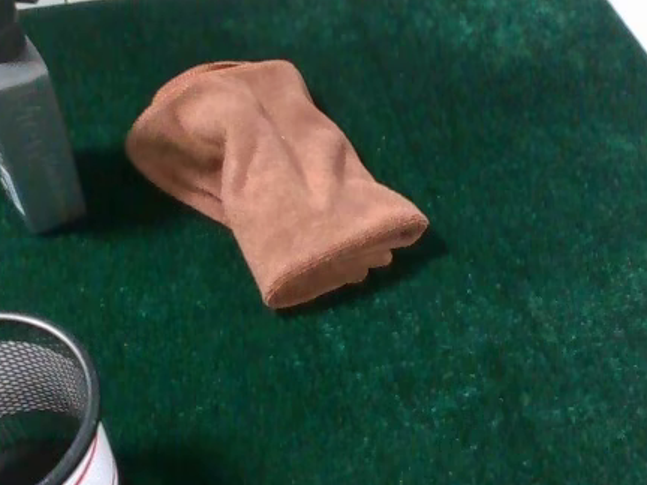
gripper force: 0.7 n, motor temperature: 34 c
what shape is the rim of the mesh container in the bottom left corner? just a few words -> round, like a circle
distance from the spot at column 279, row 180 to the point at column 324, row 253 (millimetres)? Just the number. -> 54
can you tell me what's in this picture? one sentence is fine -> a crumpled orange-brown cloth lies on a dark green fuzzy surface, with part of a grey object and a round mesh container at the left edge.
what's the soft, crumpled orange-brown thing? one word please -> cloth
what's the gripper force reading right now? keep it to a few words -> 0.7 n
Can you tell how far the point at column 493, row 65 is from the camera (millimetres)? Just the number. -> 608
